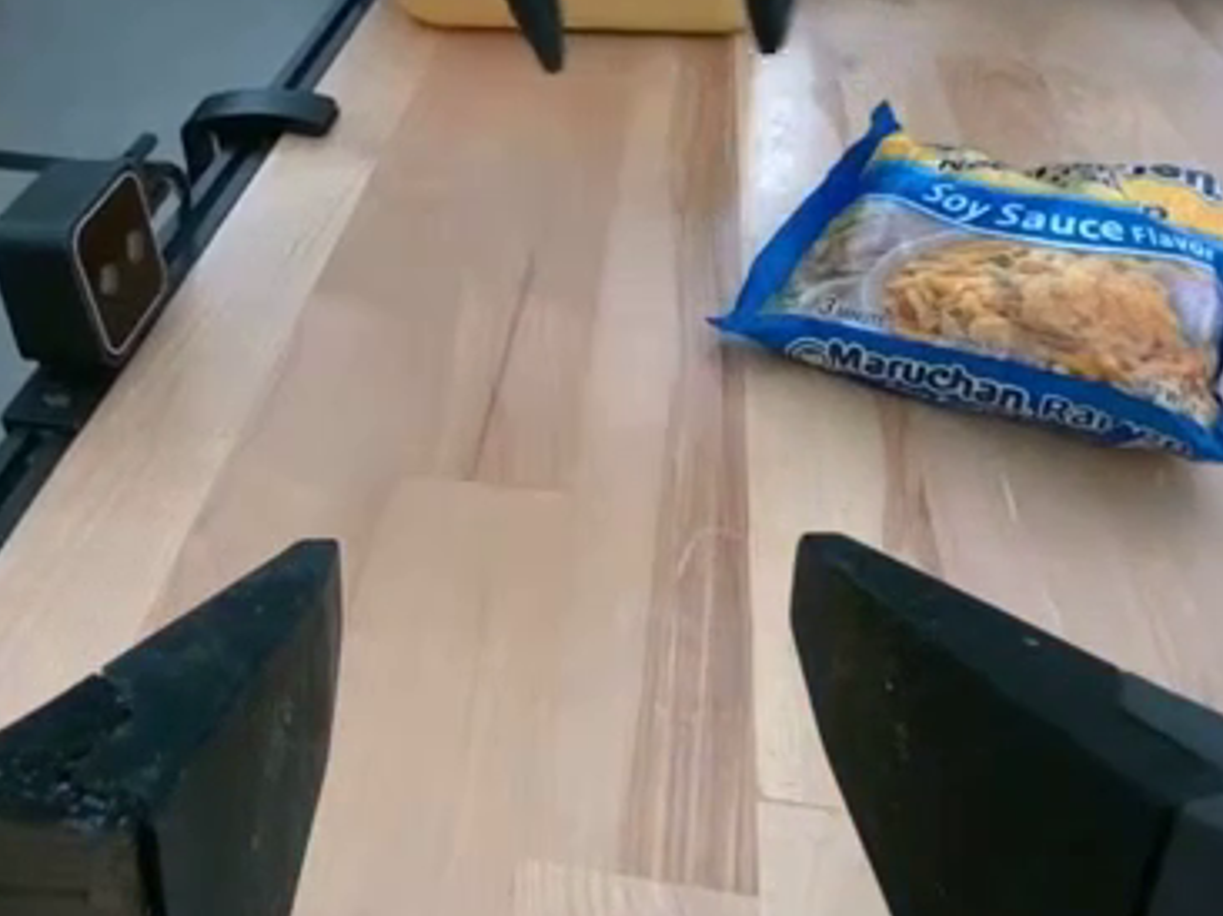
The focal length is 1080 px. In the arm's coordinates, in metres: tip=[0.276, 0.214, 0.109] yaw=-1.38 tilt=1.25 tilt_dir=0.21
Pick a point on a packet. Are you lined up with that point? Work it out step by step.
Packet: pixel (1030, 292)
Going straight down, the gripper lands: below the image
Gap right in the image ≈ 0.139 m
Gap up in the image ≈ 0.170 m
Image right, in the arm's axes = (cos(yaw), sin(yaw)) = (cos(-1.38), sin(-1.38)) = (0.190, -0.982)
Image up, in the arm's axes = (-sin(yaw), cos(yaw)) = (0.982, 0.190)
Move = gap right × image right + gap up × image up = 0.139 × (0.190, -0.982) + 0.170 × (0.982, 0.190) = (0.193, -0.104) m
New position = tip + move = (0.276, 0.214) + (0.193, -0.104) = (0.469, 0.110) m
Distance to move = √(0.193² + (-0.104)²) = 0.219 m
Lined up (within 0.02 m)? 0.219 ≥ 0.02, so no
